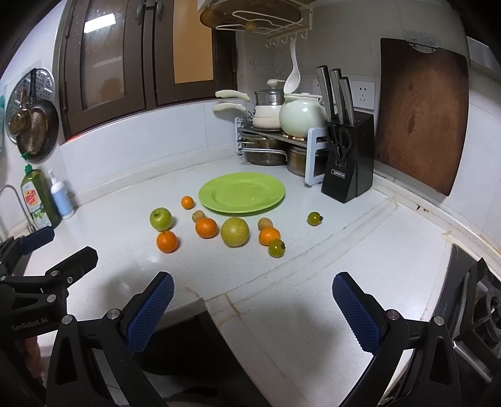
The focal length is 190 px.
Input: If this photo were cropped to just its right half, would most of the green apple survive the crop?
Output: no
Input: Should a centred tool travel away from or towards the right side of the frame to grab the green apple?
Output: away from
